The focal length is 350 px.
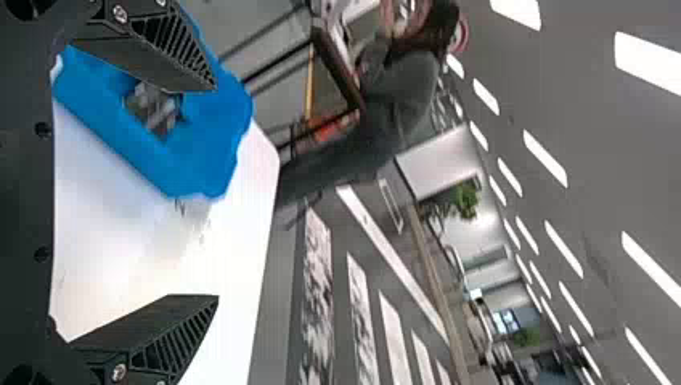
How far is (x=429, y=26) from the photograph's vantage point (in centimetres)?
139.6

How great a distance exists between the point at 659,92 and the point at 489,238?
17.889 ft

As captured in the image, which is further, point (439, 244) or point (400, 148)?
point (439, 244)

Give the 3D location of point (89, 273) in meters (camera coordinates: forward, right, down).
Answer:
(0.338, -0.250, 0.081)

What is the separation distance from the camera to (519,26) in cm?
390.7

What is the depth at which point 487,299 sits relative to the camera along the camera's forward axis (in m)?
7.321

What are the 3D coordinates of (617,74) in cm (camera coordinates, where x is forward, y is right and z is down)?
(278.9, 219.7, -94.3)

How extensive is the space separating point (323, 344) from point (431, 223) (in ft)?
19.449

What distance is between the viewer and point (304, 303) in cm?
223.2

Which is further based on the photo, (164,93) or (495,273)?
(495,273)

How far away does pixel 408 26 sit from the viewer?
1429 millimetres

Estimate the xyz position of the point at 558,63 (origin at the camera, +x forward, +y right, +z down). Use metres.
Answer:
(3.507, 2.158, -1.299)

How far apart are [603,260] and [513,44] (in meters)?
3.017

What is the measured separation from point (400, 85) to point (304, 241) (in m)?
1.545

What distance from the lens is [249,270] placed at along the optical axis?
58.1 centimetres

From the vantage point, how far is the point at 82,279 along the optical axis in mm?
330

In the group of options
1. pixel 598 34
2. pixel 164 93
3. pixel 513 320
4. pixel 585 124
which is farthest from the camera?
pixel 513 320

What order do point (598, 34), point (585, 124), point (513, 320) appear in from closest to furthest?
point (598, 34)
point (585, 124)
point (513, 320)

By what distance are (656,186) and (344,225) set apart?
282.3 cm

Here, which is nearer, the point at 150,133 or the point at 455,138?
the point at 150,133

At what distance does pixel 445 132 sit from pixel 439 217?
187.8 centimetres

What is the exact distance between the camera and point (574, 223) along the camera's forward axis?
15.874 ft

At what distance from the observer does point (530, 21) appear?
11.827ft
